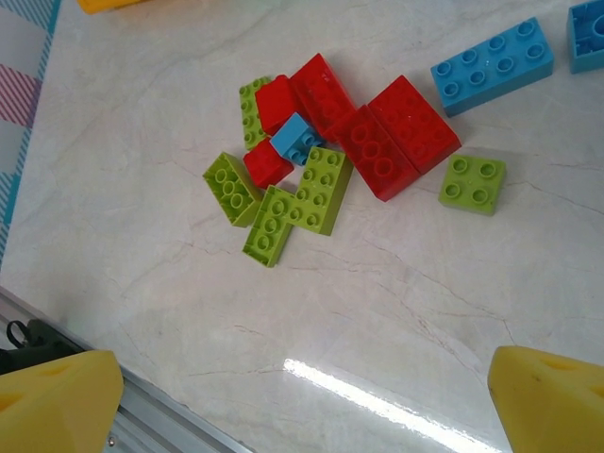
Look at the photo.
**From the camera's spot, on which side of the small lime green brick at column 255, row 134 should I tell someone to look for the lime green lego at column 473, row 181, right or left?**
Right.

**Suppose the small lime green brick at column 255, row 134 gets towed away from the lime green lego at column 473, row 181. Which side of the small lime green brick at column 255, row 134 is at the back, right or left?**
Right.

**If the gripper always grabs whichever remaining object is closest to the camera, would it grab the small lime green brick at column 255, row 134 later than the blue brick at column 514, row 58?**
Yes.

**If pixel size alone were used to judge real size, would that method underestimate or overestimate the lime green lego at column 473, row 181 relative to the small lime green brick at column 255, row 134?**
Overestimate.

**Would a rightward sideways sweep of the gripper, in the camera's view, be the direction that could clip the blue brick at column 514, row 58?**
Yes.

